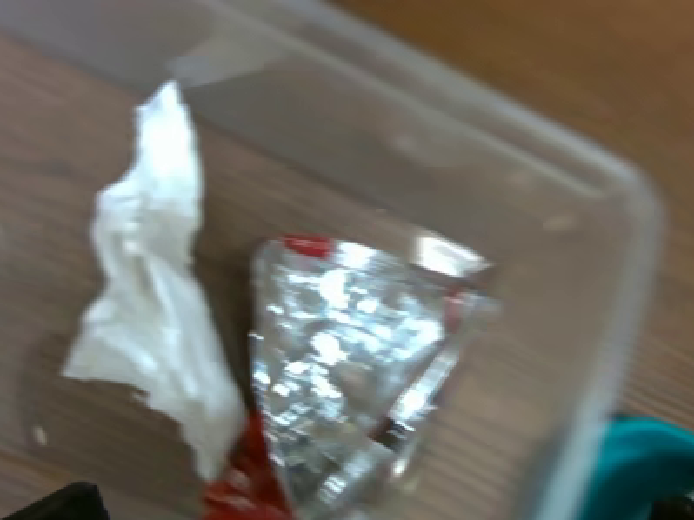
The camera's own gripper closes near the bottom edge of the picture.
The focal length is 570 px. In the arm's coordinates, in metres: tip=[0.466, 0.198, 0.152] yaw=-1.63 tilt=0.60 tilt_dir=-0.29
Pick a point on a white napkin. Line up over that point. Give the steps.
White napkin: pixel (145, 346)
Spot straight below the gripper: (327, 448)
Gap right in the picture ≈ -0.067 m
Gap up in the picture ≈ 0.035 m
Picture right, in the arm's axes = (cos(yaw), sin(yaw)) = (cos(-1.63), sin(-1.63)) = (-0.059, -0.998)
Picture up, in the arm's axes = (-sin(yaw), cos(yaw)) = (0.998, -0.059)
Move = gap right × picture right + gap up × picture up = -0.067 × (-0.059, -0.998) + 0.035 × (0.998, -0.059) = (0.039, 0.065) m
New position = tip + move = (0.466, 0.198) + (0.039, 0.065) = (0.505, 0.263) m
Distance to move = √(0.039² + 0.065²) = 0.076 m
Already lined up (within 0.02 m)? 0.076 ≥ 0.02, so no
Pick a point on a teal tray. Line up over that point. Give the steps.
Teal tray: pixel (660, 461)
Spot straight below the gripper: (327, 448)
Gap right in the picture ≈ 0.155 m
Gap up in the picture ≈ -0.012 m
Picture right, in the arm's axes = (cos(yaw), sin(yaw)) = (cos(-1.63), sin(-1.63)) = (-0.059, -0.998)
Picture up, in the arm's axes = (-sin(yaw), cos(yaw)) = (0.998, -0.059)
Move = gap right × picture right + gap up × picture up = 0.155 × (-0.059, -0.998) + (-0.012) × (0.998, -0.059) = (-0.021, -0.154) m
New position = tip + move = (0.466, 0.198) + (-0.021, -0.154) = (0.445, 0.044) m
Distance to move = √((-0.021)² + (-0.154)²) = 0.155 m
Already lined up (within 0.02 m)? 0.155 ≥ 0.02, so no
